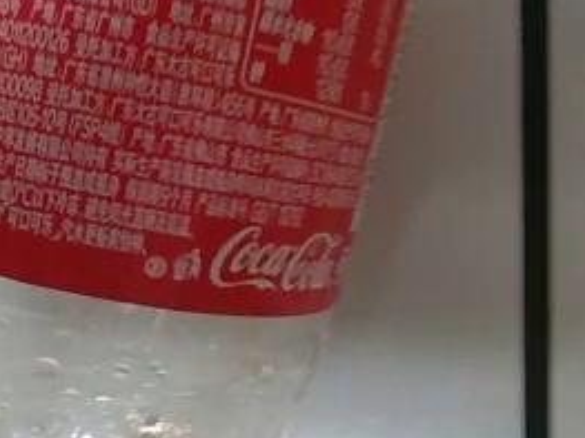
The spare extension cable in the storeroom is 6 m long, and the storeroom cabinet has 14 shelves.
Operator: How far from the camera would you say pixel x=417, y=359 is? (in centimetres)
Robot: 13.5 centimetres.
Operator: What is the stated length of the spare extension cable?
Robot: The spare extension cable is stated to be 6 m long.
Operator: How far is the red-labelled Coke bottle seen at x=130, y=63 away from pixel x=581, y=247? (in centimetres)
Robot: 7.7 centimetres.
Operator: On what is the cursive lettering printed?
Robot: On a red label.
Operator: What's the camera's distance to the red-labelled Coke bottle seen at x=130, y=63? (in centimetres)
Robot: 7.8 centimetres.
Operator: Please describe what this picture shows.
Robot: The picture shows a close view of part of a Coca-Cola bottle with a red label bearing pale printed text, in front of a pale background crossed by a dark vertical strip.
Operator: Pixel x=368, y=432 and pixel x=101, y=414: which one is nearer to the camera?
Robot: Pixel x=101, y=414.
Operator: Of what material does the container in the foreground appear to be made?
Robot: It appears to be made of clear plastic.
